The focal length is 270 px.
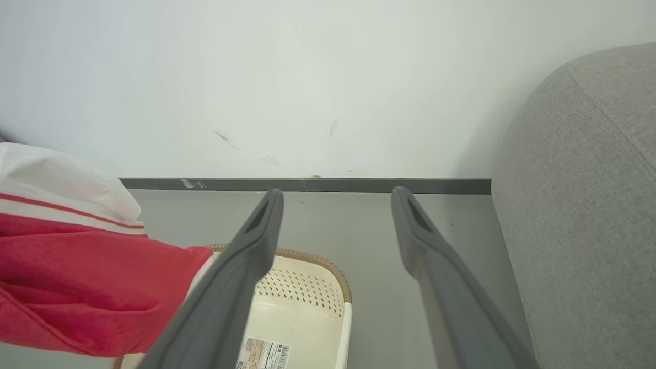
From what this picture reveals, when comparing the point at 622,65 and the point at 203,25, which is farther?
the point at 203,25

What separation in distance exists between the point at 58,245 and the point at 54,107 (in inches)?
27.56

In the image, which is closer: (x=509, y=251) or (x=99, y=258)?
(x=99, y=258)

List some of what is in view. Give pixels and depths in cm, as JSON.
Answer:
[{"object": "cream perforated basket", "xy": [300, 298], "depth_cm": 45.9}]

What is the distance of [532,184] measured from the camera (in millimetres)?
310

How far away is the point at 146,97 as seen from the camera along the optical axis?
0.555 metres

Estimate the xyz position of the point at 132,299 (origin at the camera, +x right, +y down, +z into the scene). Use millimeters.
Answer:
(-151, 89, 206)

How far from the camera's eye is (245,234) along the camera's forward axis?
0.087 metres

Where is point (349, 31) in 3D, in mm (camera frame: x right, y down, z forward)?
(31, -215, 391)

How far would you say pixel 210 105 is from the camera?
21.20 inches

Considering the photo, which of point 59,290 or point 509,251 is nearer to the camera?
point 59,290

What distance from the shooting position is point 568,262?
0.240 metres

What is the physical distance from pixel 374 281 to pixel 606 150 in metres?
0.367

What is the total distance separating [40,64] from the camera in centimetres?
54.2

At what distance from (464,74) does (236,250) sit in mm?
431

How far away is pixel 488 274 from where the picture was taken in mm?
465

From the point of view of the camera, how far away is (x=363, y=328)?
0.441 meters

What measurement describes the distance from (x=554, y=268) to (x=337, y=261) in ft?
1.128
